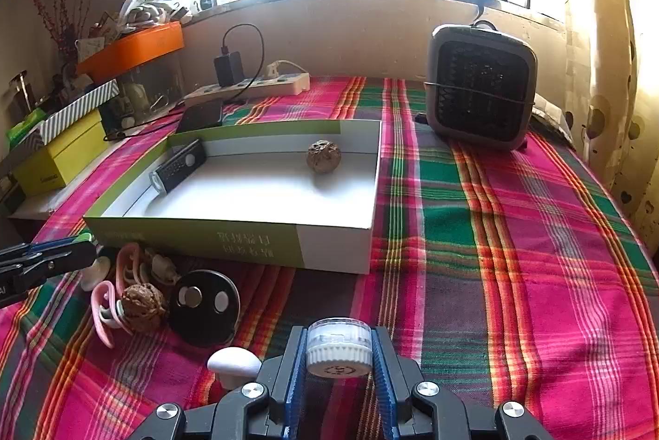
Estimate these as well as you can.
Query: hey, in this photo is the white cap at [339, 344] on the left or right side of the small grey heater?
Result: left
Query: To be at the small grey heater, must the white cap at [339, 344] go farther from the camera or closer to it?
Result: farther
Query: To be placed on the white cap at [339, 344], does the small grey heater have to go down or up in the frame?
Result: down
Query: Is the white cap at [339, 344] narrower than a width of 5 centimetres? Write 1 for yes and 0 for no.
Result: 1
